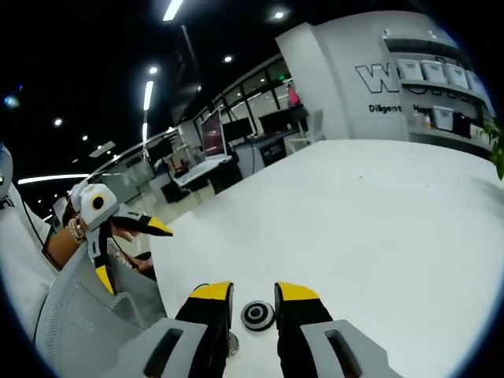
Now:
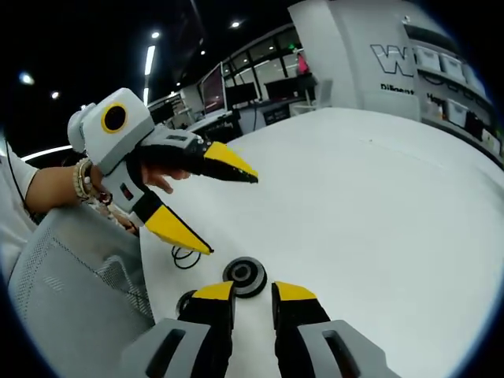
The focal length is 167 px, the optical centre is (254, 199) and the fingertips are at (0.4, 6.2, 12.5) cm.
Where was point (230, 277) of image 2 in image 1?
[247, 317]
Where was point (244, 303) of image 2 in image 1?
[256, 335]
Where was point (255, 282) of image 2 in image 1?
[266, 319]
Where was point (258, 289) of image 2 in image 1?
[268, 325]
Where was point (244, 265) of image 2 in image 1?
[257, 307]
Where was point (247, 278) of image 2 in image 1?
[260, 317]
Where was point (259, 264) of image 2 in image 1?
[269, 305]
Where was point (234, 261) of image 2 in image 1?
[249, 304]
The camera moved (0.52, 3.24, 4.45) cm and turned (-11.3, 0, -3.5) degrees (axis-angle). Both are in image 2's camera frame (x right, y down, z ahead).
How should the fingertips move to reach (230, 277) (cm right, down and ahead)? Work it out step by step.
Same point in image 1: (247, 317)
Lens distortion: too large to triangulate
Depth ~ 14.7 cm
Right of the camera ~ -2.3 cm
Down from the camera ~ 7.6 cm
Offset = (right, down, depth) - fingertips = (-2.3, 7.6, 14.7) - (0.4, 6.2, 12.5) = (-2.7, 1.4, 2.2) cm
Between the fingers? no
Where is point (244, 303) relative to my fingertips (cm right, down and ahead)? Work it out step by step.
Same point in image 1: (256, 335)
Lens distortion: too large to triangulate
Depth ~ 14.0 cm
Right of the camera ~ -1.0 cm
Down from the camera ~ 10.2 cm
Offset = (right, down, depth) - fingertips = (-1.0, 10.2, 14.0) - (0.4, 6.2, 12.5) = (-1.4, 4.0, 1.5) cm
Between the fingers? no
